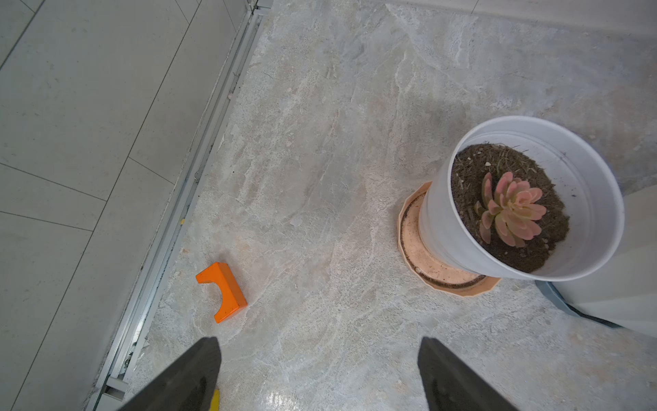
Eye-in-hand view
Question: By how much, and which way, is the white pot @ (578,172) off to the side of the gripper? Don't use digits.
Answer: right twenty-two centimetres

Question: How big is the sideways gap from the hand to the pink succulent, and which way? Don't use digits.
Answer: right seventeen centimetres

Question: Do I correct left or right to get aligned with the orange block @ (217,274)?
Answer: left

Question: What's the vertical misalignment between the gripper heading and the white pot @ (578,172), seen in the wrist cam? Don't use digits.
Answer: up three centimetres

